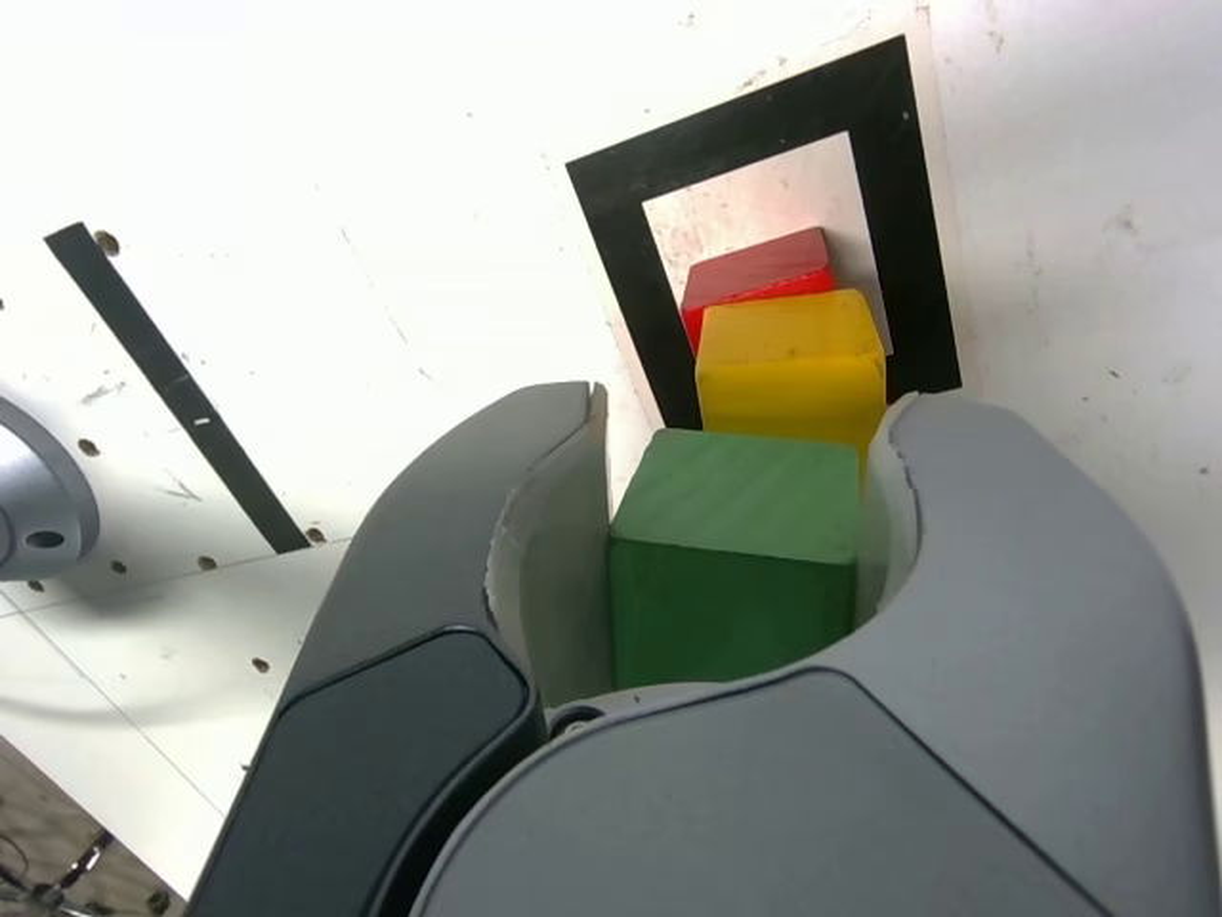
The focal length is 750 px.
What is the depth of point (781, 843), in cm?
5.1
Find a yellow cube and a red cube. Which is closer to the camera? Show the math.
Yellow cube: pixel (791, 367), depth ~ 15.6 cm
Red cube: pixel (791, 266), depth ~ 20.1 cm
Comparison: 15.6 < 20.1
Closer to the camera: yellow cube
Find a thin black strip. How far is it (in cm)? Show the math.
Position in the image: (73, 247)
Edge pixels: (61, 229), (297, 549)
Span in the image = sqrt((297 - 61)**2 + (549 - 229)**2) = 398 px
True span ~ 14.9 cm
Depth = focal length * true span / span in the image = 750 * 14.9 / 398 = 28.1 cm
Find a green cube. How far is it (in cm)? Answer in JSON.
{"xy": [718, 591], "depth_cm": 11.5}
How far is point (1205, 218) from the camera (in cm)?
20.2
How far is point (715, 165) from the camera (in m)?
0.216
